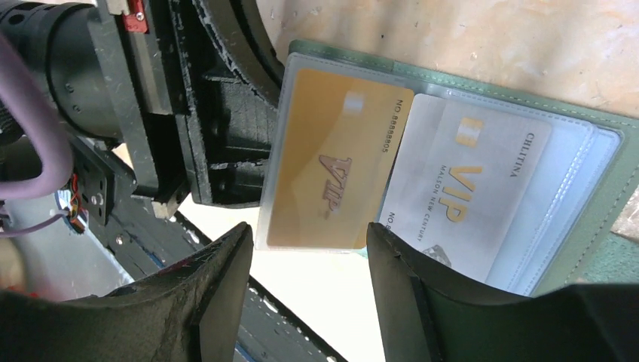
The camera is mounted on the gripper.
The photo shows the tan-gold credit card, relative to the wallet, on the left.
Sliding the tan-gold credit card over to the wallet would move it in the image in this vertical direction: down.
